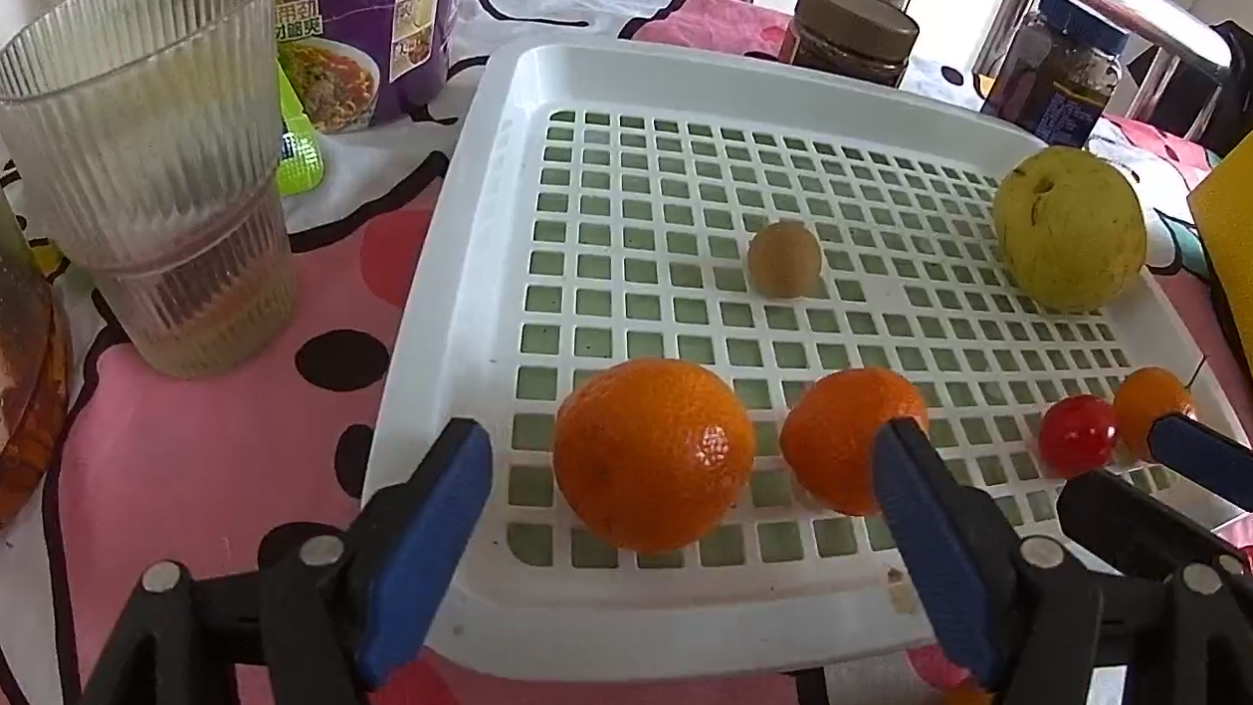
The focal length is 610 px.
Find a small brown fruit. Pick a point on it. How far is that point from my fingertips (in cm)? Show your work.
Where the fingertips would meet: at (678, 424), depth ≈ 13.1 cm
Small brown fruit: at (784, 258), depth ≈ 19.6 cm
Forward = object depth - fingertip depth = 19.6 - 13.1 = 6.5 cm
Right of the fingertips ≈ 3.4 cm
Down from the fingertips ≈ -3.7 cm
Total distance = √(forward² + right² + down²) = √(6.5² + 3.4² + (-3.7)²) = 8.2 cm
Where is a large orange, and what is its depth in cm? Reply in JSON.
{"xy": [655, 452], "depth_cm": 11.4}
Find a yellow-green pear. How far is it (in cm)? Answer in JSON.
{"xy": [1068, 228], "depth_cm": 20.4}
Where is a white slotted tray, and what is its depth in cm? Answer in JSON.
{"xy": [690, 624], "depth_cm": 10.1}
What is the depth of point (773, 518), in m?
0.148
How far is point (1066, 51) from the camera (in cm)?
29.0
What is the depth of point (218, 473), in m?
0.126
